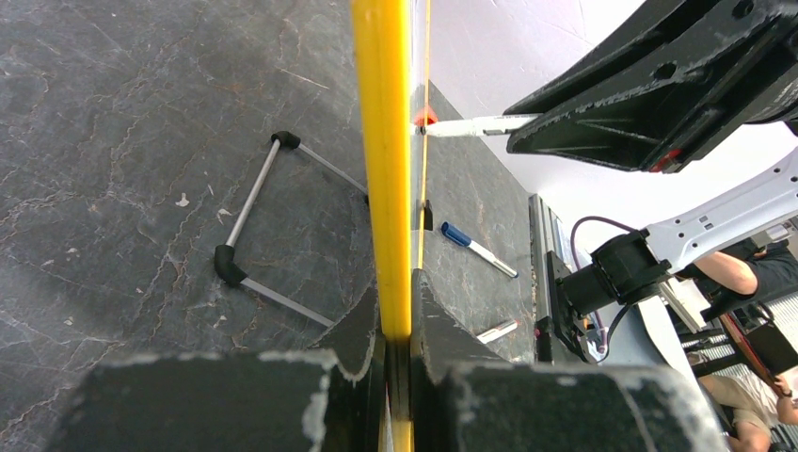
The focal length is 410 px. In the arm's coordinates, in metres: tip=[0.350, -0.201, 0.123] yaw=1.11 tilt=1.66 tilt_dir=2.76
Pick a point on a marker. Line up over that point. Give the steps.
Marker: at (453, 233)
Going straight down, the gripper lands at: (255, 387)
Error right in the picture ≈ 0.178 m
Error up in the picture ≈ 0.236 m
Picture right, in the arm's axes = (cos(yaw), sin(yaw)) = (cos(1.11), sin(1.11)) = (0.445, 0.896)
Picture up, in the arm's axes = (-sin(yaw), cos(yaw)) = (-0.896, 0.445)
Move = error right · picture right + error up · picture up = 0.178 · (0.445, 0.896) + 0.236 · (-0.896, 0.445) = (-0.132, 0.265) m
Goal = tip + move = (0.350, -0.201) + (-0.132, 0.265) = (0.218, 0.064) m
Distance to move = √((-0.132)² + 0.265²) = 0.296 m
Lined up before the move (within 0.02 m)? 0.296 ≥ 0.02, so no
